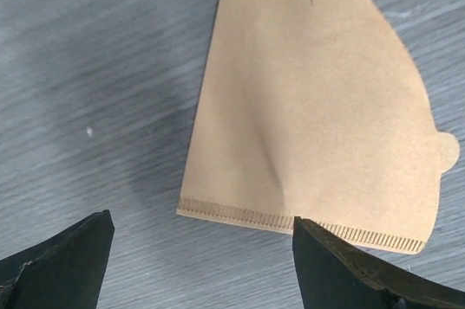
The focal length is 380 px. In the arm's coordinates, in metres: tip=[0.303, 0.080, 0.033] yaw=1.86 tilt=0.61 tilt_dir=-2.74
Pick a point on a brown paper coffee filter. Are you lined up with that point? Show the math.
Brown paper coffee filter: at (319, 147)
Spot straight below the gripper: (205, 207)
Gap right in the picture ≈ 0.049 m
Gap up in the picture ≈ 0.028 m
Picture right, in the arm's axes = (cos(yaw), sin(yaw)) = (cos(1.86), sin(1.86)) = (-0.285, 0.958)
Picture up, in the arm's axes = (-sin(yaw), cos(yaw)) = (-0.958, -0.285)
Move = gap right · picture right + gap up · picture up = 0.049 · (-0.285, 0.958) + 0.028 · (-0.958, -0.285) = (-0.041, 0.039) m
Goal = tip + move = (0.303, 0.080) + (-0.041, 0.039) = (0.262, 0.119) m
Length of the move = √((-0.041)² + 0.039²) = 0.057 m
Lined up (within 0.02 m)? 0.057 ≥ 0.02, so no
